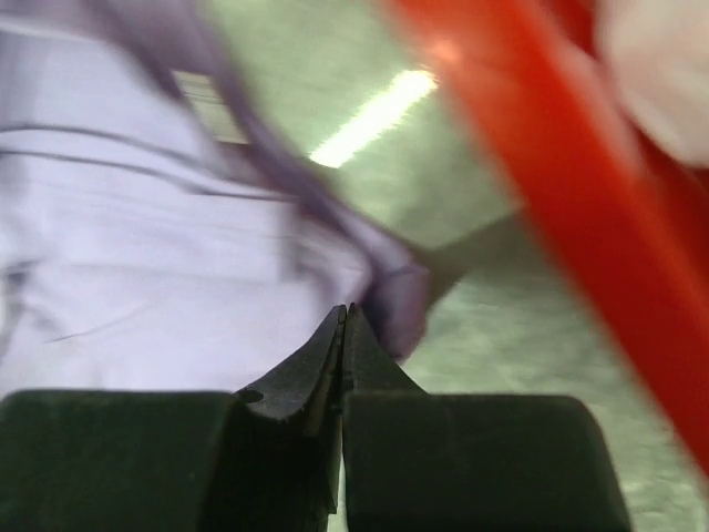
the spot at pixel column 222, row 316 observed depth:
21.6 centimeters
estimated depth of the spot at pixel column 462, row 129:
13.5 centimeters
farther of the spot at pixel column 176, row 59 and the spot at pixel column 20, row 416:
the spot at pixel column 176, row 59
